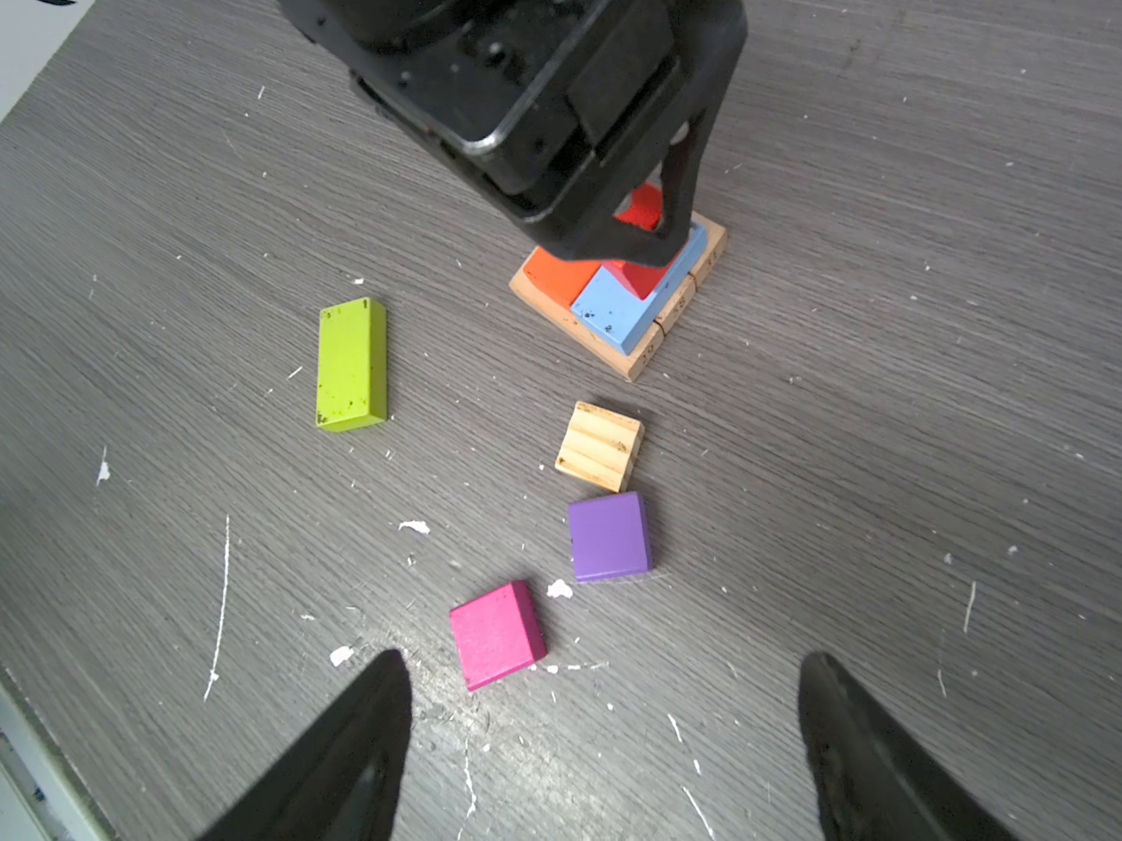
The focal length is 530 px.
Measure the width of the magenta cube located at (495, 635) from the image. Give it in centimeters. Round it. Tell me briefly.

Roughly 3 cm.

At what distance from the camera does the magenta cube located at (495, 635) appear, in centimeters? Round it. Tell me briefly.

Looks like 21 cm.

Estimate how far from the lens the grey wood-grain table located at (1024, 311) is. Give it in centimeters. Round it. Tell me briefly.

21 cm.

